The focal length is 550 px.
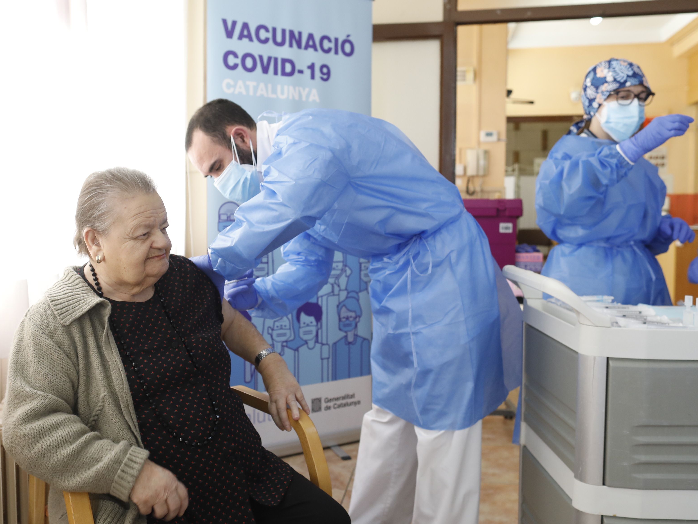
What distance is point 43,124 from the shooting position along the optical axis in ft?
5.91

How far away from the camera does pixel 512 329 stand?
1.58 m

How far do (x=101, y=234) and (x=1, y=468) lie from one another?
75 cm

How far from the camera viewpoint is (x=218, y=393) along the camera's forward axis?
4.34 ft

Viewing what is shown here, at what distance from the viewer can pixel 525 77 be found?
6.42 m

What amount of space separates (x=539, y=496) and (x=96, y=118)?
1947mm

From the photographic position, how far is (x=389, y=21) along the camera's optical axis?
3.17m

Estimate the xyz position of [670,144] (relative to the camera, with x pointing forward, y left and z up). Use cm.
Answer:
(607, -358, 130)

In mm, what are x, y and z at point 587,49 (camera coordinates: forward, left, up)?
(6246, -2715, 2414)

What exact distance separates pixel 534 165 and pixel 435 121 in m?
4.49

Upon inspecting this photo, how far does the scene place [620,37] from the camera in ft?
20.1

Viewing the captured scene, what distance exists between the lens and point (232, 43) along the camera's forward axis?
239cm

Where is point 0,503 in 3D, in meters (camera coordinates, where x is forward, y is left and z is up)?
(1.46, 0.90, -0.63)

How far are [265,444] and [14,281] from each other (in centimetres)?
136

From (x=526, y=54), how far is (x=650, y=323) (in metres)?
5.90

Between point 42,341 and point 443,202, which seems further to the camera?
point 443,202

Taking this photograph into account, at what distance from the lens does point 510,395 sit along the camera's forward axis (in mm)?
3552

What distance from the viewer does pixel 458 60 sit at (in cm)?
505

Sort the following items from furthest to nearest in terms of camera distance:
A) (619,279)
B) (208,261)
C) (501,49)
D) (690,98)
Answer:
(690,98)
(501,49)
(619,279)
(208,261)

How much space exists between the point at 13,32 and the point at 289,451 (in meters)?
2.03

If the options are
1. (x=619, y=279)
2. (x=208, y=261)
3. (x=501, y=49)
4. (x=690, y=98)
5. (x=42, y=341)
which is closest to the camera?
(x=42, y=341)

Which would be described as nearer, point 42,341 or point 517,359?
point 42,341

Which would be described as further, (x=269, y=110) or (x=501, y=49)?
(x=501, y=49)
